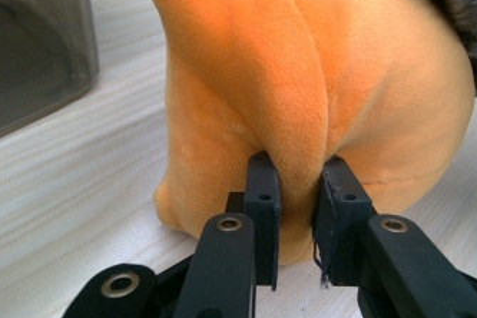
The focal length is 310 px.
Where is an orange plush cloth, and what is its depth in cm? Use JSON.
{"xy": [315, 73], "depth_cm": 7.5}
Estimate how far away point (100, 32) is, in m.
0.218
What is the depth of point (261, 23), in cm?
7.4
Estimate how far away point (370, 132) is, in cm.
8.9
